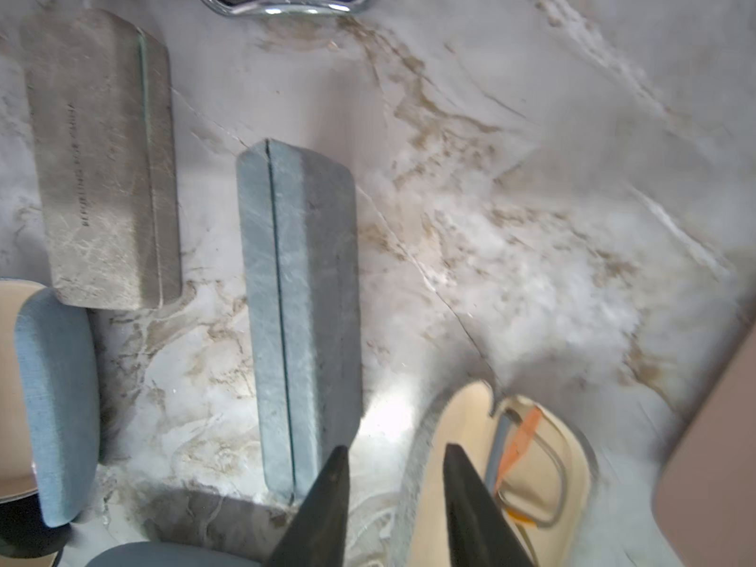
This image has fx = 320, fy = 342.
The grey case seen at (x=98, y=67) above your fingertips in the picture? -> Yes.
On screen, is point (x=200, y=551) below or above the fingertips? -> Below.
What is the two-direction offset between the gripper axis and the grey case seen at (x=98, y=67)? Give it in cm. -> 17.4 centimeters left; 10.9 centimeters up.
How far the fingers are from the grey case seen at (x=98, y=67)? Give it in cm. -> About 25.5 centimeters.
